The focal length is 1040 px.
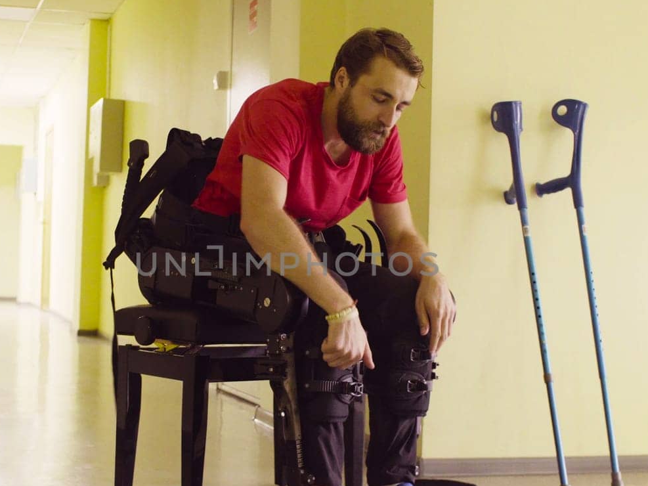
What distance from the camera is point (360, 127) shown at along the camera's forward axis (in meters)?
2.05

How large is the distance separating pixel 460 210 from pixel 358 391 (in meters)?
1.05

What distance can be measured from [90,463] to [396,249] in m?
1.13

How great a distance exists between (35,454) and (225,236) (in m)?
1.14

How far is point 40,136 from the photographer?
12225 mm

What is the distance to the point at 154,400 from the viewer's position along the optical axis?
425 centimetres

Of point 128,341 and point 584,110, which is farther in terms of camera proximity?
point 128,341

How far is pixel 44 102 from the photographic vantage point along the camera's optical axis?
11994 millimetres

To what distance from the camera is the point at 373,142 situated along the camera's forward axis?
2073mm

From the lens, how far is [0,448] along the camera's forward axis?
9.79ft

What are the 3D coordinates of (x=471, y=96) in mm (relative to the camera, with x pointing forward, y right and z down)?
(2902, 410, -407)

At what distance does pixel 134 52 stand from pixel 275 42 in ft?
11.6

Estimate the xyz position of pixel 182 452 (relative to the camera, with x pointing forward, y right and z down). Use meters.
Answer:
(2.09, -0.29, 0.42)

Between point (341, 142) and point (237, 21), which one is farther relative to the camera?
point (237, 21)

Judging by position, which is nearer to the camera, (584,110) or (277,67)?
(584,110)

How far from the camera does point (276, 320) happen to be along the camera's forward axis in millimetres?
1902

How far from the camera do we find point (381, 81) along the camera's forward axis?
2.03 meters

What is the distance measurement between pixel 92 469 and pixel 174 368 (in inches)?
28.5

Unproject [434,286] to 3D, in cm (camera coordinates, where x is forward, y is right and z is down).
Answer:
(203, 21, 9)

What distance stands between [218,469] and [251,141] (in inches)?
45.3

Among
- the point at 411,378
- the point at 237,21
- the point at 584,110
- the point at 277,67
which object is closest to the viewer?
the point at 411,378

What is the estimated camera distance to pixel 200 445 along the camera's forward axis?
213 cm

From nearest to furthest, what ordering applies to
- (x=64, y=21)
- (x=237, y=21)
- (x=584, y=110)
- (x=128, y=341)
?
(x=584, y=110) < (x=237, y=21) < (x=128, y=341) < (x=64, y=21)
